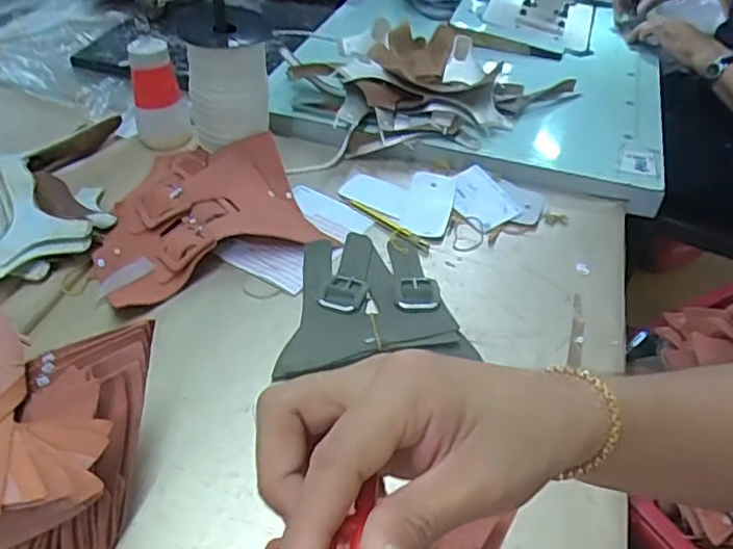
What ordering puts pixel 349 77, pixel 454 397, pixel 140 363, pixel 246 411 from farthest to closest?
pixel 349 77, pixel 246 411, pixel 140 363, pixel 454 397

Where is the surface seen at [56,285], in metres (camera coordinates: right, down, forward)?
(-0.298, 0.011, 0.615)

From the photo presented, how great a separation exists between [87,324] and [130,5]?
2.439 feet

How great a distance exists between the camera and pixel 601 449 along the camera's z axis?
0.822ft

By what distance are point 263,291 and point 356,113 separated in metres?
0.275

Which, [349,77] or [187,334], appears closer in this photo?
[187,334]

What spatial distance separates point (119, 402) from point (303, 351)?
171 mm

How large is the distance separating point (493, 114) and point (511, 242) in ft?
0.643

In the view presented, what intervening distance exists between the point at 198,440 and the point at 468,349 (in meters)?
0.245

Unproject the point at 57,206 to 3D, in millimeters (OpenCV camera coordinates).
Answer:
(-314, -69, 651)

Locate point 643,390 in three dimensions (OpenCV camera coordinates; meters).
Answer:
(0.125, 0.052, 0.287)

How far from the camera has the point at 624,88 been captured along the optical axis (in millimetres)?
926

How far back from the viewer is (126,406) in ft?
1.437

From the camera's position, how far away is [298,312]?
0.603 metres

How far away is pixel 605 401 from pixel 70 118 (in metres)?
0.814

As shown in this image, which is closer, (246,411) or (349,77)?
(246,411)

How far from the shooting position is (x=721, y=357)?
72.0cm

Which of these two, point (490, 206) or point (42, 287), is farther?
point (490, 206)

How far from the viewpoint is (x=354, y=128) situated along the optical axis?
77.4 cm

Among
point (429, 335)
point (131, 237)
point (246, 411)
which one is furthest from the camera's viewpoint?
point (131, 237)

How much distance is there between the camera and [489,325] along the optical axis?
1.954ft

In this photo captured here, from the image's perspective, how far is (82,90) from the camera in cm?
89.5

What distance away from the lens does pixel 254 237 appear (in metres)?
0.649
